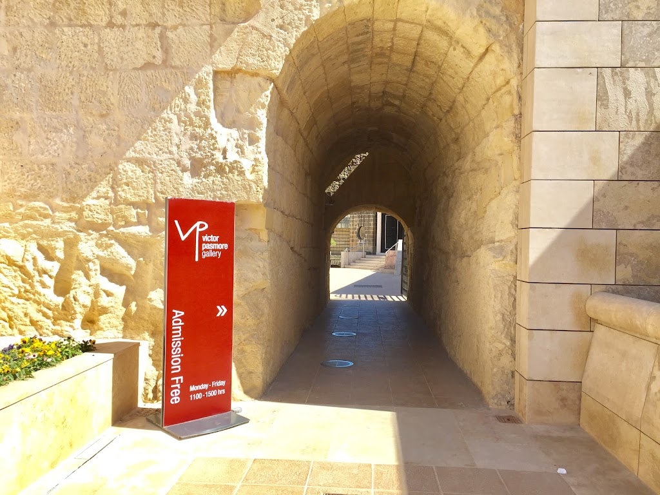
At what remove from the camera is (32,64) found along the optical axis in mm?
4031

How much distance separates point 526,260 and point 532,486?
5.43ft

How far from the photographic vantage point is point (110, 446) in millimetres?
3148

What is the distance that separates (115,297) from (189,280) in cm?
106

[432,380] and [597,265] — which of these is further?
[432,380]

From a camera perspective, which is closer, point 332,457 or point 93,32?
point 332,457

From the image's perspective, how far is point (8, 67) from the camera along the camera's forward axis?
404 centimetres

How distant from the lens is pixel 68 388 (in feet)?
9.66

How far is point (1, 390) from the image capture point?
262 cm

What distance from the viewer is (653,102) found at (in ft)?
11.9

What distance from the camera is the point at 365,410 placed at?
12.9 ft

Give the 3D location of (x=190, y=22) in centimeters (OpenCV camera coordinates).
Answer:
(-115, -186, 396)

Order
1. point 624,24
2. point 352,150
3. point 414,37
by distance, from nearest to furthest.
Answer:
point 624,24 → point 414,37 → point 352,150

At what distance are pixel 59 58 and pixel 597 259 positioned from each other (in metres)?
4.64

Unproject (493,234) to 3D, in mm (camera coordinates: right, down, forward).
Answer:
(1478, -119, 4332)

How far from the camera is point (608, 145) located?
12.0ft

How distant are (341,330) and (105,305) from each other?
3.94m

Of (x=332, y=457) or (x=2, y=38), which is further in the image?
(x=2, y=38)

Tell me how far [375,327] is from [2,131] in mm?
5477

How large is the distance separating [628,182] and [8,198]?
4.99 metres

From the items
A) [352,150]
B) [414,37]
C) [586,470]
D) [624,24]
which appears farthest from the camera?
[352,150]

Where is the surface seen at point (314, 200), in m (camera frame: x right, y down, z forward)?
(-0.25, -0.77, 7.91)

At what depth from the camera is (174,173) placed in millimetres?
3979
